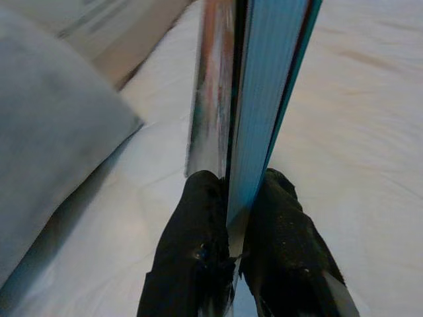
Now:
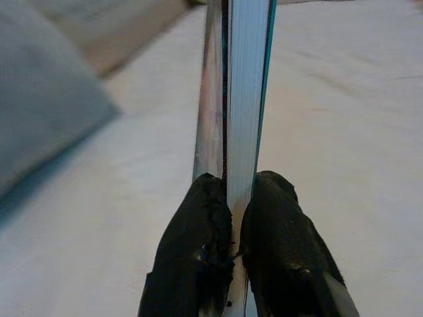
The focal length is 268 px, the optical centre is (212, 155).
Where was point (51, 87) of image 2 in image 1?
[73, 111]
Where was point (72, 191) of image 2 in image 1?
[110, 213]
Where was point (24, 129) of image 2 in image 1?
[54, 158]
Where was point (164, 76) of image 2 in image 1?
[181, 76]
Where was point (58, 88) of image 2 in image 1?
[80, 110]
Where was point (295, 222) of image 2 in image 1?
on the gripper
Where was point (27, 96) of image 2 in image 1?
[52, 125]
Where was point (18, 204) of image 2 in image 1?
[62, 233]
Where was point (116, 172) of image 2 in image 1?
[150, 187]
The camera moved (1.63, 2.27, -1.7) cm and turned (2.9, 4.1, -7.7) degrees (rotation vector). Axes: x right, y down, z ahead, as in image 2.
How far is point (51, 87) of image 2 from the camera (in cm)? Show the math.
In image 1: (73, 111)
Lens distortion: small
Without the rotation = (73, 111) rotated by (-2.9, -4.1, 7.7) degrees = (56, 103)
Shift in y = 103 - 87 = 16 px
Pixels from centre = 103 - 155 = -52 px
Depth = (focal length · move down - pixels from centre · move ahead) / shift = (268 · 2.27 - (-52) · (-1.7)) / 16 = (608.36 - 88.4) / 16 = 519.96 / 16 = 32.5 cm
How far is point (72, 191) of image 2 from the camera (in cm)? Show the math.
In image 1: (110, 213)
Lens distortion: small
Without the rotation = (110, 213) rotated by (-2.9, -4.1, 7.7) degrees = (78, 213)
Shift in y = 213 - 191 = 22 px
Pixels from centre = 213 - 155 = 58 px
Depth = (focal length · move down - pixels from centre · move ahead) / shift = (268 · 2.27 - 58 · (-1.7)) / 22 = (608.36 - (-98.6)) / 22 = 706.96 / 22 = 32.1 cm
